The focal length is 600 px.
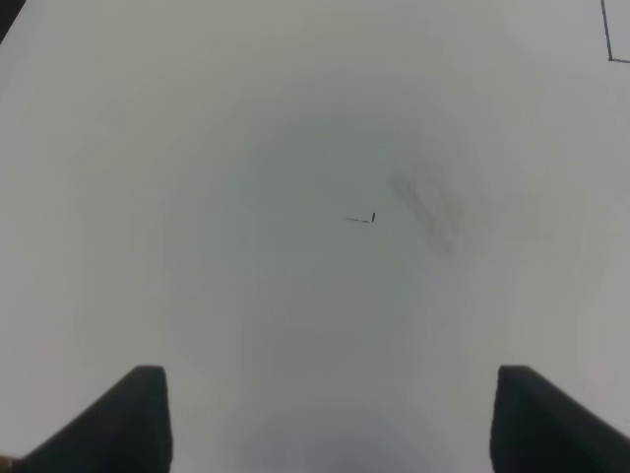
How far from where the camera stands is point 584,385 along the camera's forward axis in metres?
0.355

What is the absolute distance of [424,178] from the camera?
0.420m

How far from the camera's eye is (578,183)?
0.421 metres

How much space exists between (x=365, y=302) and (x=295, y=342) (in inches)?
2.01

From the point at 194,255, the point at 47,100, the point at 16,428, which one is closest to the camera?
the point at 16,428

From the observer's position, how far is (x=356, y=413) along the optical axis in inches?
13.57

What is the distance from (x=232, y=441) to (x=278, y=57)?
11.27 inches

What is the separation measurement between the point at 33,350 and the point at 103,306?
4.5 cm

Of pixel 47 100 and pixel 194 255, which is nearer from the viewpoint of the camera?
pixel 194 255

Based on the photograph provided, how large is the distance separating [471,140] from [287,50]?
0.158m

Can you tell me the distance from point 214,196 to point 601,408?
27.3 centimetres

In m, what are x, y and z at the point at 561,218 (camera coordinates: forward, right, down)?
(0.408, 0.167, -0.010)

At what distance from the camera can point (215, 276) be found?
1.254 ft

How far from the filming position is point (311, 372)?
35.5cm

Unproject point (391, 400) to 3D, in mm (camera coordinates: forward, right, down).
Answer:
(348, 45, 97)

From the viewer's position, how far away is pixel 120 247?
390mm

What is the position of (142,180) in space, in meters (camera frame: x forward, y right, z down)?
(0.414, -0.118, -0.036)

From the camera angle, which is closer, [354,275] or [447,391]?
[447,391]

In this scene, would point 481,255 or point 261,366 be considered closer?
point 261,366

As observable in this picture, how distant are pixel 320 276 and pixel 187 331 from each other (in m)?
0.089

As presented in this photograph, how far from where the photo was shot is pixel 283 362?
0.357 metres

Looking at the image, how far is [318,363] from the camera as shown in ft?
1.173

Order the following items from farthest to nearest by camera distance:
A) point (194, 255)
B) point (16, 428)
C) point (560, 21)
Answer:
1. point (560, 21)
2. point (194, 255)
3. point (16, 428)
